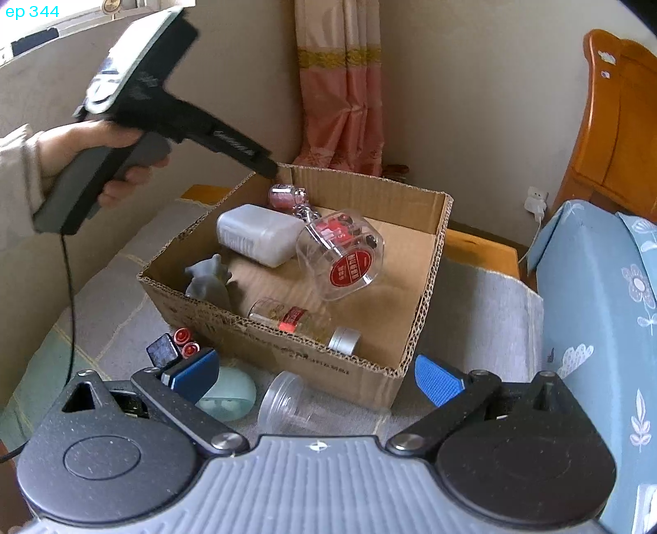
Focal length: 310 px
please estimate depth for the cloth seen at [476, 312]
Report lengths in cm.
30.5cm

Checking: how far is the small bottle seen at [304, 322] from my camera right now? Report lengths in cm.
24.1cm

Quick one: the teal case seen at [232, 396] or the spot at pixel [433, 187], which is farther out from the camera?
the spot at pixel [433, 187]

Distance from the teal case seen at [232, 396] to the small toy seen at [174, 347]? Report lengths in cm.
7.7cm

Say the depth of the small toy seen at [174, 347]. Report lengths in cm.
26.2cm

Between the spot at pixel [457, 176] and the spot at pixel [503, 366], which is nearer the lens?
the spot at pixel [503, 366]

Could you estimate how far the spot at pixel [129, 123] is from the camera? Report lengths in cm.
14.2cm

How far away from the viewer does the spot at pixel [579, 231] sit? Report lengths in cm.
59.5cm

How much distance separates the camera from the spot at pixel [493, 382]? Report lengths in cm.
8.1cm

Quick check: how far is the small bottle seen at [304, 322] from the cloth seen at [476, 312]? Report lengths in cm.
19.7cm

